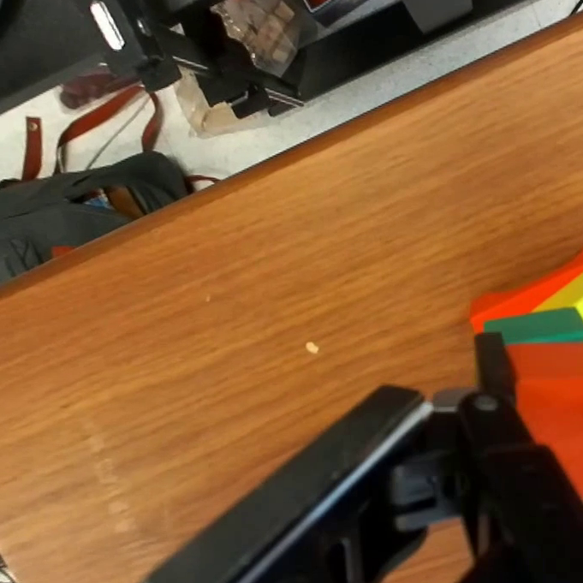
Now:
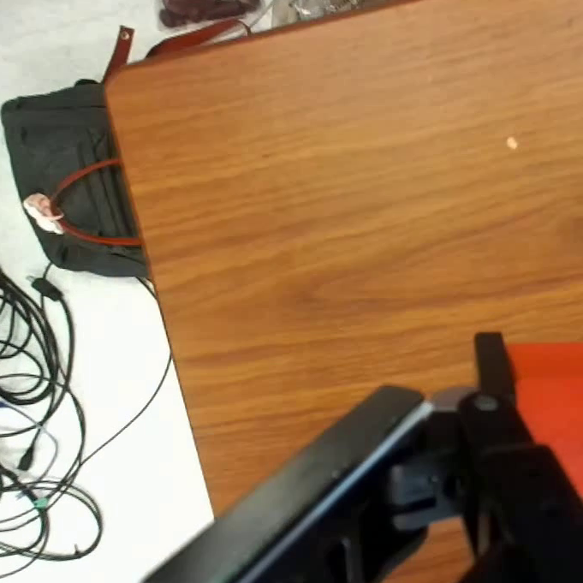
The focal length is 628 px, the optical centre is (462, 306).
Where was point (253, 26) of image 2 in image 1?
[158, 95]
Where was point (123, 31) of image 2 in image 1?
[30, 122]
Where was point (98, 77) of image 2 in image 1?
[17, 174]
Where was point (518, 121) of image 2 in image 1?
[311, 324]
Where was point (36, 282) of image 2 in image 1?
hidden
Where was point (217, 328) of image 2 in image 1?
[66, 580]
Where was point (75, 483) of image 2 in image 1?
hidden
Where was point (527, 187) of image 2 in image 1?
[340, 390]
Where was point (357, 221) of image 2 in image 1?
[174, 454]
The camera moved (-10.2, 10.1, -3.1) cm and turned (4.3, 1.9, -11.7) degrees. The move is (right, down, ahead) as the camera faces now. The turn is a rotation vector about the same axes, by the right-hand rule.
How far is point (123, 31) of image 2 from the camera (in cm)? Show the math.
Match in image 1: (30, 122)
Lens distortion: small
With the camera's turn undone = (30, 122) rotated by (-4.3, -1.9, 11.7) degrees = (52, 83)
Shift in x = 52 - 123 = -71 px
Pixels from centre = 52 - 462 = -410 px
Depth = (focal length · move right - pixels from centre · move ahead) / shift = (628 · (-10.2) - (-410) · (-3.1)) / (-71) = (-6405.6 - 1271) / (-71) = -7676.6 / (-71) = 108.1 cm
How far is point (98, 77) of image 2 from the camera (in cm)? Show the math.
Match in image 1: (17, 174)
Lens distortion: small
With the camera's turn undone = (17, 174) rotated by (-4.3, -1.9, 11.7) degrees = (25, 130)
Shift in x = 25 - 98 = -73 px
Pixels from centre = 25 - 462 = -437 px
Depth = (focal length · move right - pixels from centre · move ahead) / shift = (628 · (-10.2) - (-437) · (-3.1)) / (-73) = (-6405.6 - 1354.7) / (-73) = -7760.3 / (-73) = 106.3 cm
